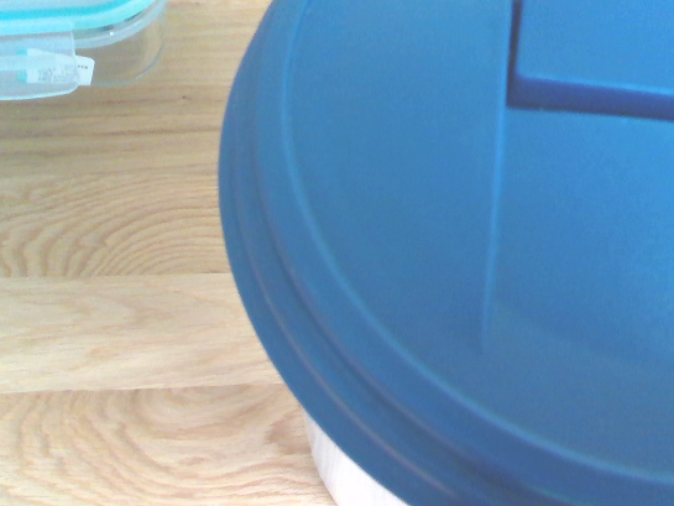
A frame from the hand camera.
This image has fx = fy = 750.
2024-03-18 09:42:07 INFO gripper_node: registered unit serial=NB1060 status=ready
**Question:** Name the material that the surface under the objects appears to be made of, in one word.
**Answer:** Wood

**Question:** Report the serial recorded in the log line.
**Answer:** The serial in the log line is NB1060.

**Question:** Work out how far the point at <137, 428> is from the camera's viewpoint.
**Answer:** 307mm

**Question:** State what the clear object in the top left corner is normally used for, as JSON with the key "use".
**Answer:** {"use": "storing food"}

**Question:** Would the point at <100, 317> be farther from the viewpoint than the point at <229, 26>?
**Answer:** no

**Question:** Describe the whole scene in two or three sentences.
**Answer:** A large, round blue lid on a pale base fills most of the right side of the view, with a recessed section near the top right. Part of a clear container with a teal rim and a clip on its side shows in the top left corner. Both rest on a light surface with a visible wood grain.

